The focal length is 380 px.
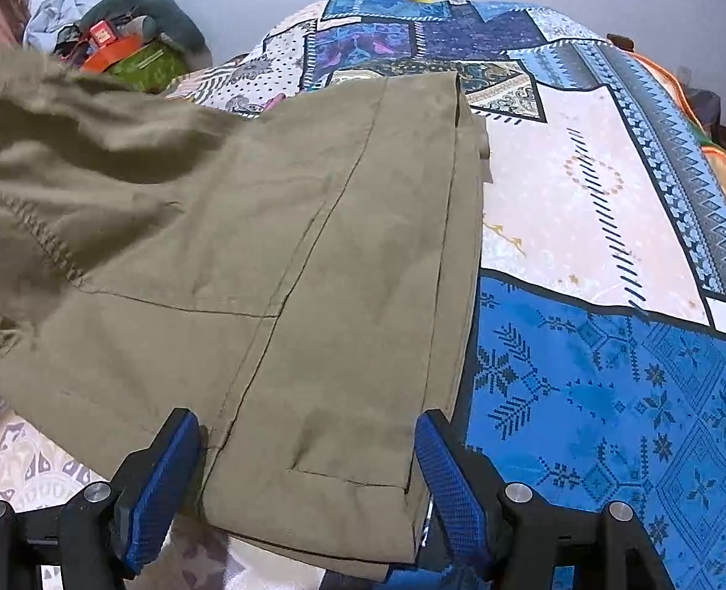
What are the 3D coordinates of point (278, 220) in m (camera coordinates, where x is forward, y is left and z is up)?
(0.173, 0.039, 0.035)

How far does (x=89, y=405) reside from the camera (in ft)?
0.36

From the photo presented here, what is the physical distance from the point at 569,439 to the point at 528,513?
82mm

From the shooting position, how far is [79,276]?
14.8 cm

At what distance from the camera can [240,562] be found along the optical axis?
0.09 metres

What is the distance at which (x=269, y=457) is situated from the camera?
0.10 meters

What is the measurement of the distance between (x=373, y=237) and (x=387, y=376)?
65 millimetres

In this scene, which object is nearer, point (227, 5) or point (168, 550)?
point (168, 550)

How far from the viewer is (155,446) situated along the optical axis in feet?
0.26

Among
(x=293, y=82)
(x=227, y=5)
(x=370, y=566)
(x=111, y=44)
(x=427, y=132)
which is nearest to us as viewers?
(x=370, y=566)

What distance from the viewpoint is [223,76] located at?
90.4 cm

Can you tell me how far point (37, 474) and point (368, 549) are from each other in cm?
12.9

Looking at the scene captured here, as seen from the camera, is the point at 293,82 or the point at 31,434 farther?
the point at 293,82

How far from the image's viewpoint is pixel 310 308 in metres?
0.14

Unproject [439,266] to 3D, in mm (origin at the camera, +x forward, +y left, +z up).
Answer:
(157, -32, 12)

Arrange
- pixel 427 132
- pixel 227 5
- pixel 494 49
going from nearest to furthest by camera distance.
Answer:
1. pixel 427 132
2. pixel 494 49
3. pixel 227 5

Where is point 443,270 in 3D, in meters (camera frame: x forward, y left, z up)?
(0.155, -0.033, 0.010)

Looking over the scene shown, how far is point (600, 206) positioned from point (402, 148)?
15.6 cm

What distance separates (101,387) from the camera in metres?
0.12

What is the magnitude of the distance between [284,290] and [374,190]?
0.240 ft

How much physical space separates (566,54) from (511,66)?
87 mm

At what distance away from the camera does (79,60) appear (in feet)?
3.71
